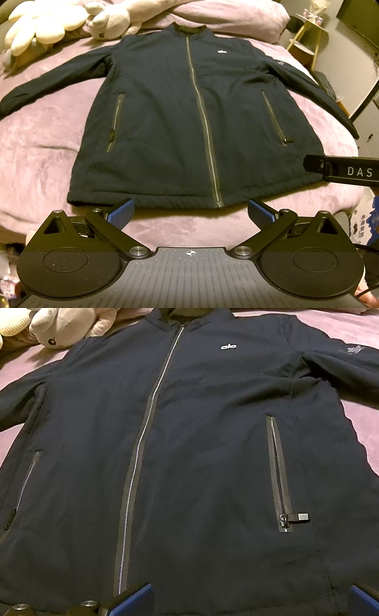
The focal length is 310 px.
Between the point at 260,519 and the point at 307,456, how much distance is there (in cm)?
10.1

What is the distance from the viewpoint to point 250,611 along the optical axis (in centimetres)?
24.9

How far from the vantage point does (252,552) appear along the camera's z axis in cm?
27.8

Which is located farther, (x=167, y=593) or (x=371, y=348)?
(x=371, y=348)

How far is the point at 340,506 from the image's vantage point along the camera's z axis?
0.953 feet

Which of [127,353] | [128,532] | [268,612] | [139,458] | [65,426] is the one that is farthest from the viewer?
[127,353]

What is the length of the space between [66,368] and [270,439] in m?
0.450

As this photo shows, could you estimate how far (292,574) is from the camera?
0.258m

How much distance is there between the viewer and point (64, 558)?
11.88 inches

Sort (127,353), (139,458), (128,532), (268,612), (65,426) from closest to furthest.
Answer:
(268,612), (128,532), (139,458), (65,426), (127,353)

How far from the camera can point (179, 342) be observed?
24.38 inches

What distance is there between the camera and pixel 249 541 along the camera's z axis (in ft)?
0.936

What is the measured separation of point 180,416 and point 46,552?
0.243 metres

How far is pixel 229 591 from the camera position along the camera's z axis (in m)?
0.260

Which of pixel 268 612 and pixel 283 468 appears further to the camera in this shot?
pixel 283 468

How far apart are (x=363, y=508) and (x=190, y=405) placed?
268 mm

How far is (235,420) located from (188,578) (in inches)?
8.20

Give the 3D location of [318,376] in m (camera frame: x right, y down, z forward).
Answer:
(0.196, -0.141, 0.452)

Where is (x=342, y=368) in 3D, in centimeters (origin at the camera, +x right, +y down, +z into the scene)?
(22.5, -15.2, 42.4)

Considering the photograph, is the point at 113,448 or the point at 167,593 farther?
the point at 113,448

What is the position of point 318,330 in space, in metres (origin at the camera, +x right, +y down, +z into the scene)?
(0.252, -0.286, 0.573)

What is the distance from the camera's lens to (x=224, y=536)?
292 mm

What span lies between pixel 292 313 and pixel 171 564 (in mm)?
685
